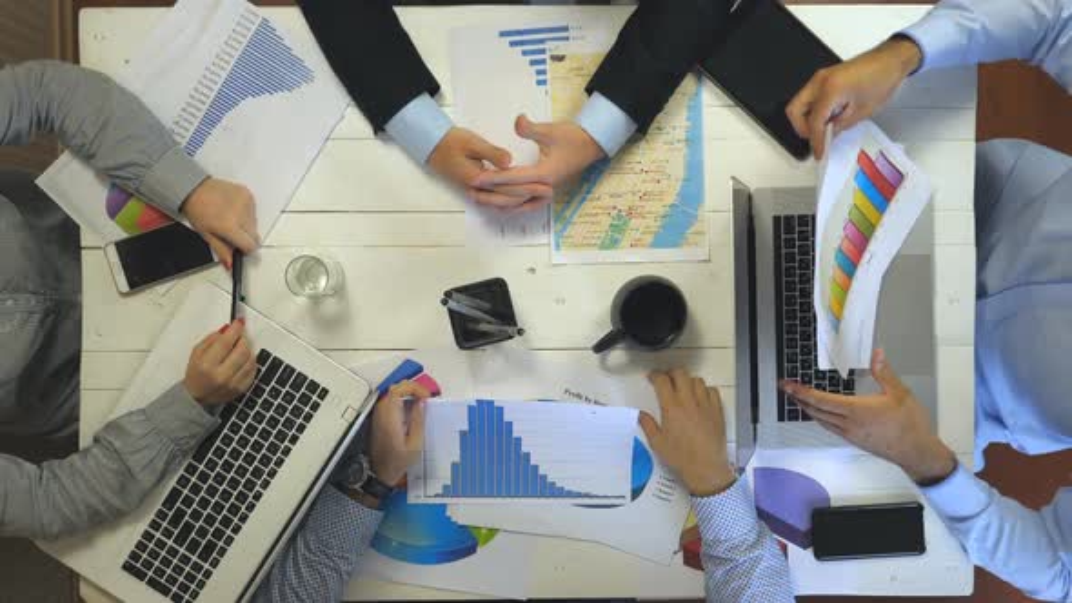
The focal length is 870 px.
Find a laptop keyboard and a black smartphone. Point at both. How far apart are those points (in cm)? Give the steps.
Laptop keyboard: pixel (798, 315), depth ~ 114.2 cm
Black smartphone: pixel (867, 531), depth ~ 116.7 cm
Difference across the image ~ 30.6 cm
Depth difference = 116.7 - 114.2 = 2.5 cm
Straight-line distance = sqrt(difference across the image**2 + depth difference**2) = sqrt(30.6**2 + 2.5**2) = 30.7 cm
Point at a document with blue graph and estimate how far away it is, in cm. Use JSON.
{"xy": [524, 453], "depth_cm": 114.7}
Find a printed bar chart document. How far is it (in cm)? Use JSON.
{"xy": [860, 238], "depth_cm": 99.1}
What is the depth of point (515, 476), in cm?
115.0
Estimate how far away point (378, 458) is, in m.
1.14
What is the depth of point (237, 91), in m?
1.14
